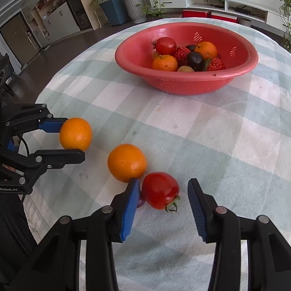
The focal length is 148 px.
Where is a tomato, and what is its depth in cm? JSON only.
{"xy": [160, 190], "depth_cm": 11.5}
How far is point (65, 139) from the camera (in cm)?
12.6
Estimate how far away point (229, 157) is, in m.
0.142
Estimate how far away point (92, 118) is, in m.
0.198
